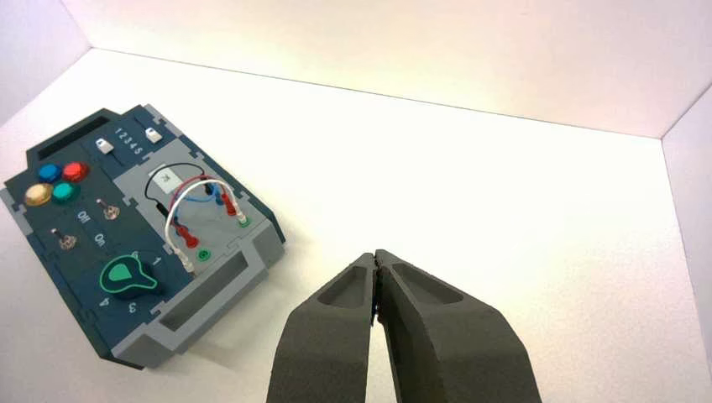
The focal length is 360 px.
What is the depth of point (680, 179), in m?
0.497
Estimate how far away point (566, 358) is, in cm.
39.9
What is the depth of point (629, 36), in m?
0.457
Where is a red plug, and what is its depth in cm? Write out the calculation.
Pixel: (191, 241)
Endpoints: (176, 227), (196, 246)
Size in the image = sqrt((196 - 176)**2 + (246 - 227)**2) = 28 px
Actual size ~ 3.2 cm
Depth = focal length * actual size / size in the image = 360 * 3.2 / 28 = 41.1 cm
